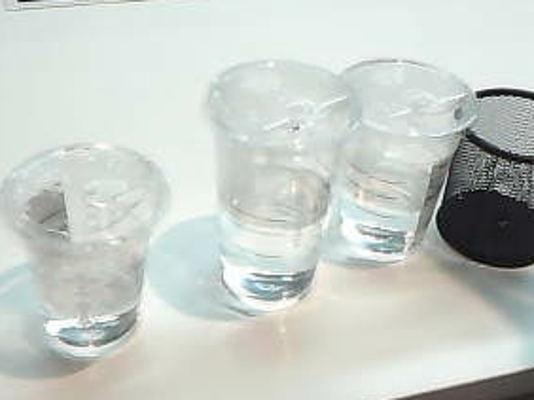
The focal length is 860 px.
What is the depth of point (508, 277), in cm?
61.4
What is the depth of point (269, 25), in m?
0.907
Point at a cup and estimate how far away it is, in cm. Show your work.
Position in the image: (82, 203)
Opposite edges: (64, 146), (132, 329)
Span in the image = sqrt((132 - 64)**2 + (329 - 146)**2) = 195 px
Actual span ~ 12.1 cm
Depth = focal length * actual span / span in the image = 860 * 12.1 / 195 = 53.4 cm
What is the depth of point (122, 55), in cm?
83.6
